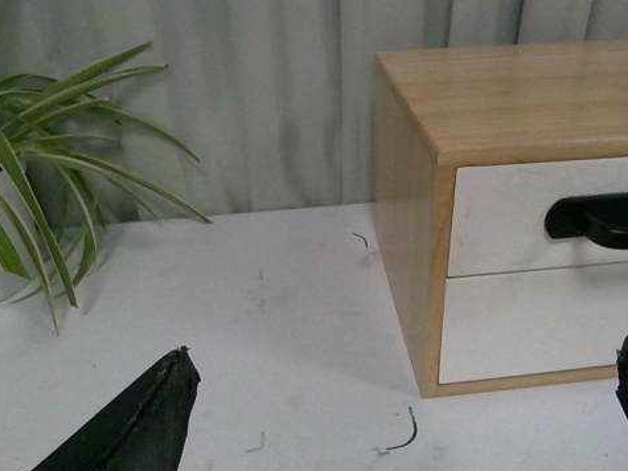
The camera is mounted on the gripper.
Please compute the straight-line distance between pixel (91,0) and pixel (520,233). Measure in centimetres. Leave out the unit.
46.8

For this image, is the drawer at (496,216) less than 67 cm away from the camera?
Yes

